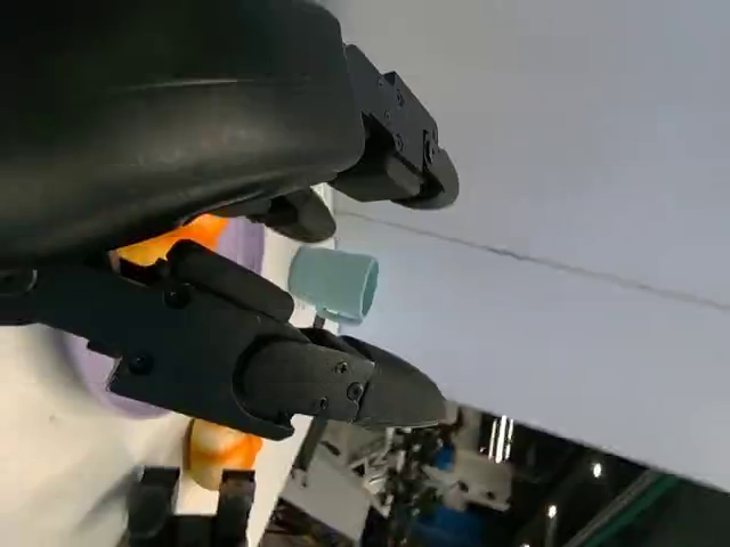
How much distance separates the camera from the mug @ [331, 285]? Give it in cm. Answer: 51.4 cm
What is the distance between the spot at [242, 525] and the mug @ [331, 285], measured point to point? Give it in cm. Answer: 25.5 cm
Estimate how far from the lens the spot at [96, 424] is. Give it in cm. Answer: 28.6 cm
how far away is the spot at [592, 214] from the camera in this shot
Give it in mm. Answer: 483 mm
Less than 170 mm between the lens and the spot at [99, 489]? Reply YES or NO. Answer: NO
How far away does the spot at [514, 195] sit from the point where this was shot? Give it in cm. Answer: 50.6 cm
